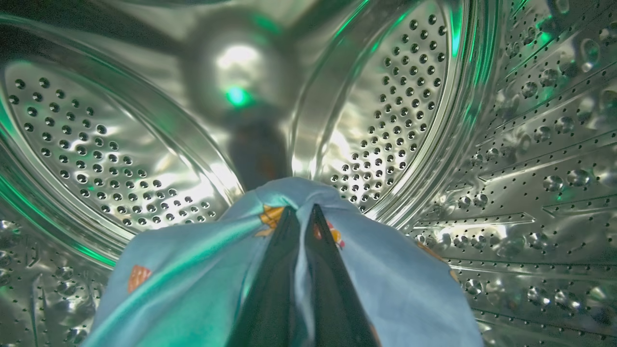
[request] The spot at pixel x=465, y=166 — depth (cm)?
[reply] 27.0 cm
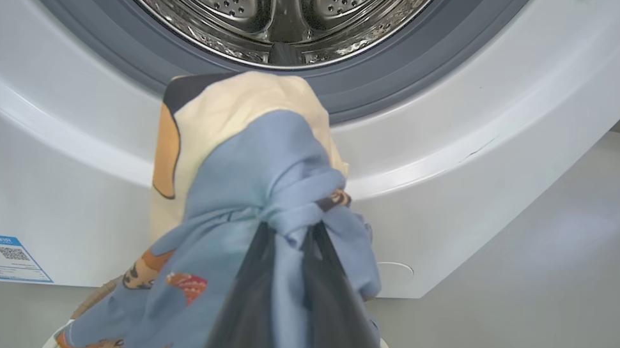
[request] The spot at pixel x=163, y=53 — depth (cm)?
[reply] 20.8 cm
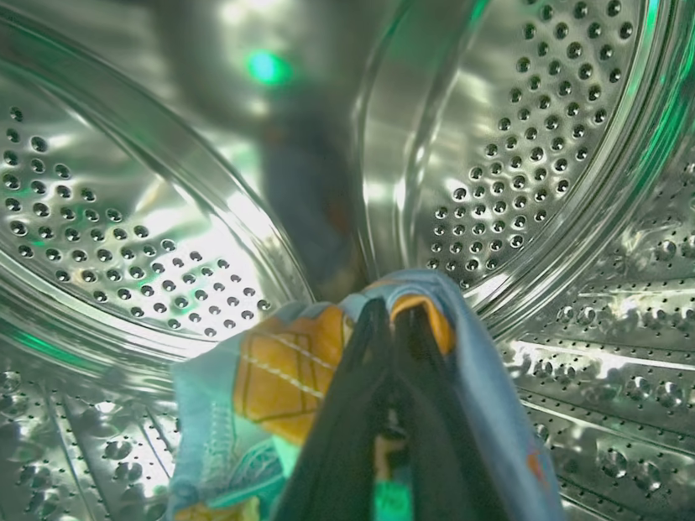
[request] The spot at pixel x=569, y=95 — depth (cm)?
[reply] 24.3 cm
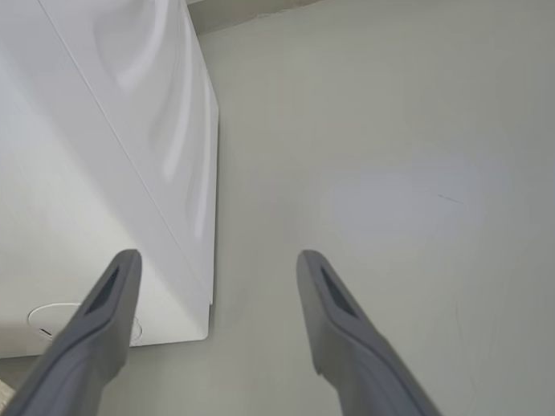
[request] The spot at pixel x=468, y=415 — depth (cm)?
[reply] 33.8 cm
